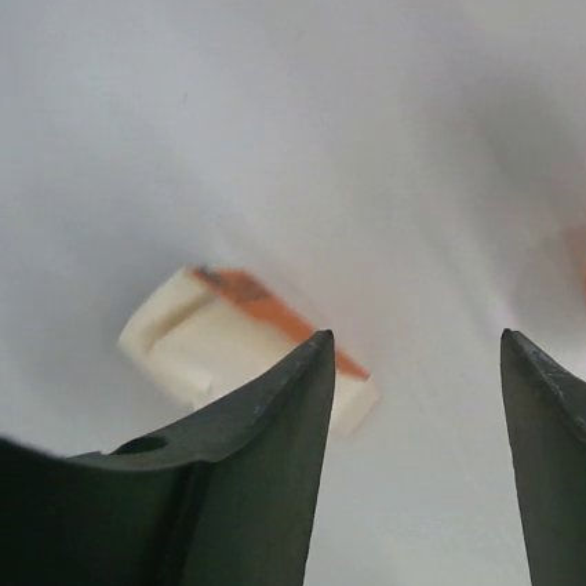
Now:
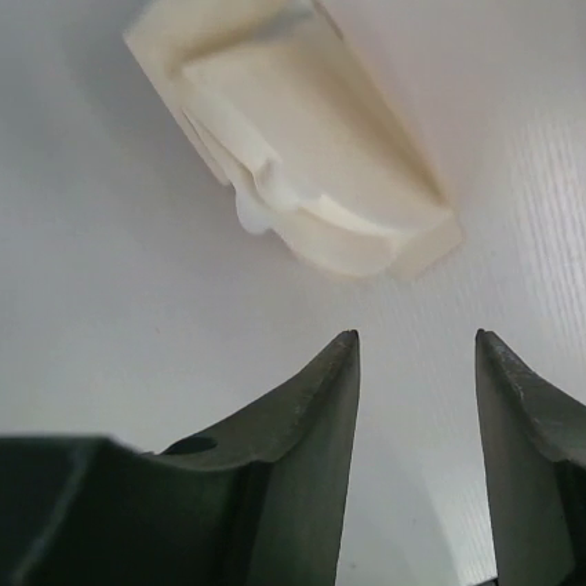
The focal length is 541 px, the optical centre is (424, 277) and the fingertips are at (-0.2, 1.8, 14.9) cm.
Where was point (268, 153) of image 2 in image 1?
[210, 377]
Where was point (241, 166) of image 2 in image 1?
[195, 389]
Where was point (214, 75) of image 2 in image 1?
[175, 338]
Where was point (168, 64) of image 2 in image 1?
[146, 345]
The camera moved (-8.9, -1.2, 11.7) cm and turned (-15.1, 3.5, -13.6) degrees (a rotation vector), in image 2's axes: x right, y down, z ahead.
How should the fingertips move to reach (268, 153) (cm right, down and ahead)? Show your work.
Match in image 1: (210, 377)
Lens distortion: small
Without the rotation = (210, 377) rotated by (15.1, -3.5, 13.6) degrees = (170, 177)
Shift in x = 170 - 268 = -98 px
Pixels from centre = 170 - 424 = -254 px
Depth = (focal length · move right - pixels from centre · move ahead) / shift = (541 · (-8.9) - (-254) · 11.7) / (-98) = (-4814.9 - (-2971.8)) / (-98) = -1843.1 / (-98) = 18.8 cm
Right of the camera = (x - centre x) · depth / focal length = (268 - 424) · 18.8 / 541 = -5.4 cm
Down from the camera = (y - centre y) · depth / focal length = (153 - 277) · 18.8 / 541 = -4.3 cm
From the fingertips = (right, down, depth) - fingertips = (-5.4, -4.3, 18.8) - (-0.2, 1.8, 14.9) = (-5.2, -6.1, 3.9) cm
Would the fingertips close on that exact spot? no
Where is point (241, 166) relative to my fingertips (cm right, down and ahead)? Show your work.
Match in image 1: (195, 389)
Lens distortion: small
Without the rotation = (195, 389) rotated by (15.1, -3.5, 13.6) degrees = (153, 185)
Shift in x = 153 - 241 = -88 px
Pixels from centre = 153 - 424 = -271 px
Depth = (focal length · move right - pixels from centre · move ahead) / shift = (541 · (-8.9) - (-271) · 11.7) / (-88) = (-4814.9 - (-3170.7)) / (-88) = -1644.2 / (-88) = 18.7 cm
Right of the camera = (x - centre x) · depth / focal length = (241 - 424) · 18.7 / 541 = -6.3 cm
Down from the camera = (y - centre y) · depth / focal length = (166 - 277) · 18.7 / 541 = -3.8 cm
From the fingertips = (right, down, depth) - fingertips = (-6.3, -3.8, 18.7) - (-0.2, 1.8, 14.9) = (-6.1, -5.6, 3.8) cm
Would the fingertips close on that exact spot? no
